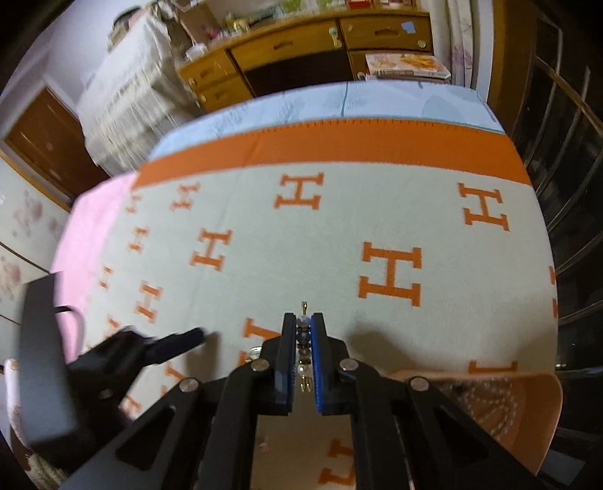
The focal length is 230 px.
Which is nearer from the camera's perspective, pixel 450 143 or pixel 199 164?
pixel 450 143

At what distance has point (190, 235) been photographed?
0.25 metres

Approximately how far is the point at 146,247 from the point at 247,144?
20.5cm

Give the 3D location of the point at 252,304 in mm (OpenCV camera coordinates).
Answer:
(-42, 38, 187)

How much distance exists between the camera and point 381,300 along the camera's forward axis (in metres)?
0.16

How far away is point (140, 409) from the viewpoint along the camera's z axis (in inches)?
7.08

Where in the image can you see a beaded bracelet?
[303, 341]

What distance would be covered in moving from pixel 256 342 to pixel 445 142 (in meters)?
0.27

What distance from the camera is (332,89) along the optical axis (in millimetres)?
287

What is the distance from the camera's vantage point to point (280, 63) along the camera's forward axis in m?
0.74

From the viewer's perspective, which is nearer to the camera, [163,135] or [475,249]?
[475,249]

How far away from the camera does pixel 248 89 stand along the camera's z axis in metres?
0.88

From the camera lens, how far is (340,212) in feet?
0.64

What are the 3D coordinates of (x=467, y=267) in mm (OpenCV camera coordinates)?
(124, 6, 142)

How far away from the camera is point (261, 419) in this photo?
0.15m

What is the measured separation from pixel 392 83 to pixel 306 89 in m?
0.14

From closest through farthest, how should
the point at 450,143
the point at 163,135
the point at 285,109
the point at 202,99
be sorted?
1. the point at 450,143
2. the point at 285,109
3. the point at 202,99
4. the point at 163,135

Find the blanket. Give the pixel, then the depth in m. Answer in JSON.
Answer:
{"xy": [301, 245], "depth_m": 0.194}

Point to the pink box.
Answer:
(528, 411)

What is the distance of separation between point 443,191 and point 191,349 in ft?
0.85
